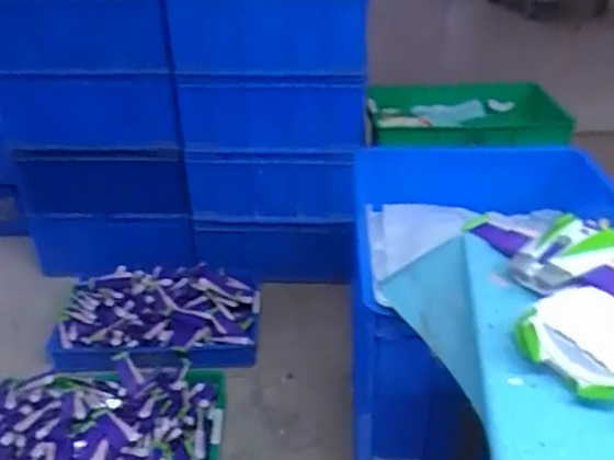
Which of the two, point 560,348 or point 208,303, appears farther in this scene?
point 208,303

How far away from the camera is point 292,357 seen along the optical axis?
62.05 inches

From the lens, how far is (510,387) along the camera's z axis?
0.570 meters

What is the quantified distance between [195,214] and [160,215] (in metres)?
0.099

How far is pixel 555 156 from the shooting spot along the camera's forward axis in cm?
128.8

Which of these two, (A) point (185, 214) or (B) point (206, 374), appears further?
(A) point (185, 214)

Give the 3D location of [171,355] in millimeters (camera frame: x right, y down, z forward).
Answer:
(-330, 306, 1521)

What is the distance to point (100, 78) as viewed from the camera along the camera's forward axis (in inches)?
61.65

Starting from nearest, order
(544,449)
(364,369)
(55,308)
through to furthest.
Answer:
(544,449), (364,369), (55,308)

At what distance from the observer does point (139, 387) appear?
1399 millimetres

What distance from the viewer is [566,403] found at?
560mm

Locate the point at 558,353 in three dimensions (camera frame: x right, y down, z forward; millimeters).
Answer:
(228, 112, 566)

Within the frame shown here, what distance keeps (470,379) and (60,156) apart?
1362 mm

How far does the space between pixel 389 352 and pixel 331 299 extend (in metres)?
0.965

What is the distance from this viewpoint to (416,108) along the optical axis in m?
1.896

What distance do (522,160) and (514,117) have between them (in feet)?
1.837

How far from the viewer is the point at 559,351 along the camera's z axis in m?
0.566

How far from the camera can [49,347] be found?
1.552 metres

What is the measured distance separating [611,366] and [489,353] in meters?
0.106

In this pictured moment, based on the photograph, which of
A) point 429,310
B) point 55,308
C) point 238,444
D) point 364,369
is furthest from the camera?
point 55,308

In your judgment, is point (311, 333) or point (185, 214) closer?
point (311, 333)

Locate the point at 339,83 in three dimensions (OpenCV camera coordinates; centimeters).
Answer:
(8.9, -40.1, 171.0)

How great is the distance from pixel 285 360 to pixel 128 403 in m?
0.404
